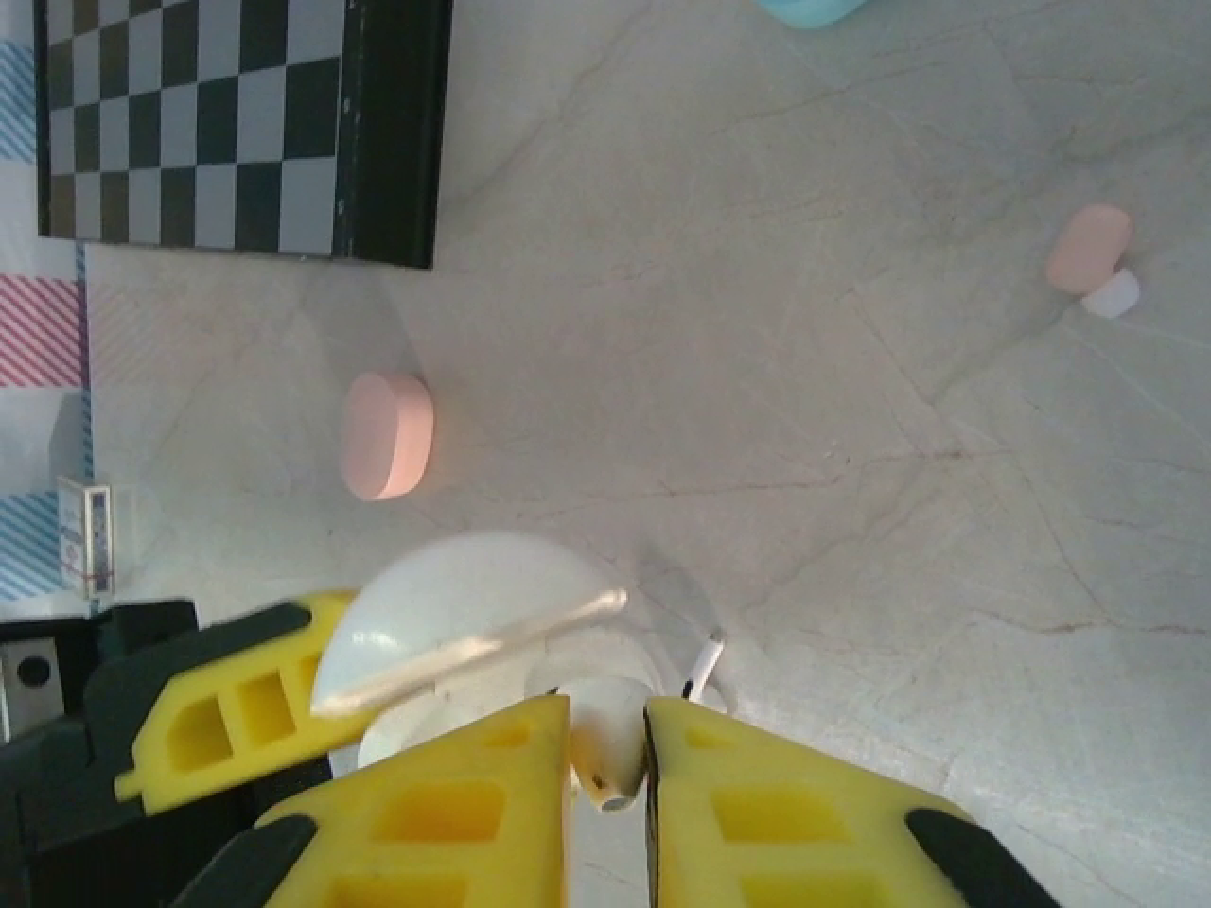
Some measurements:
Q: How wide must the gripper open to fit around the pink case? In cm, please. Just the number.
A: 4.4
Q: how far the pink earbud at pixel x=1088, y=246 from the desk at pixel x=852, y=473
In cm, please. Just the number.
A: 8.6
